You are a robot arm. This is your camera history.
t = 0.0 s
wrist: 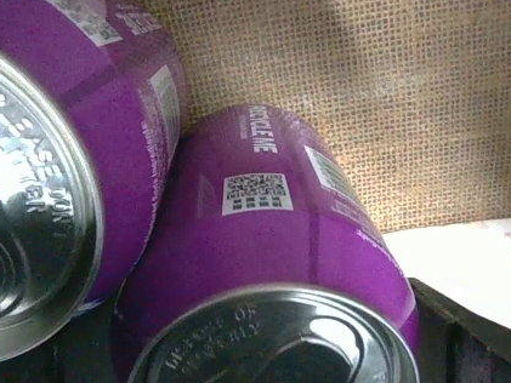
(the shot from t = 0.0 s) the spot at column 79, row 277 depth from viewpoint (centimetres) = 7.7
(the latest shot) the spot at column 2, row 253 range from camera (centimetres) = 7.4
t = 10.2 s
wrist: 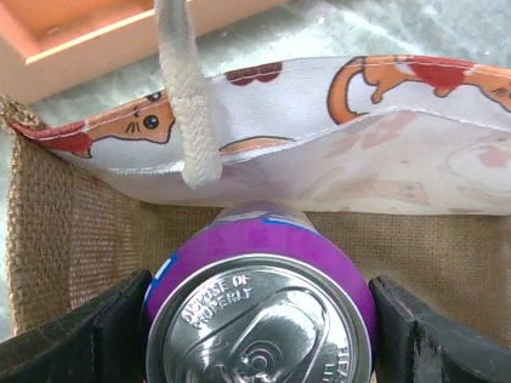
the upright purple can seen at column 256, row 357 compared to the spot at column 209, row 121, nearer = upright purple can seen at column 256, row 357
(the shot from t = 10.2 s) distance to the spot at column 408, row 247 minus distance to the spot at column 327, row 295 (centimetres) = 15.4
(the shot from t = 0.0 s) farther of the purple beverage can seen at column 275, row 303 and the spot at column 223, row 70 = spot at column 223, row 70
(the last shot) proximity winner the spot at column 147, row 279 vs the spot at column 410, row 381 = spot at column 410, row 381
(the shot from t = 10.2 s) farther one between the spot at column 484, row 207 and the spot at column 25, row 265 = spot at column 484, row 207
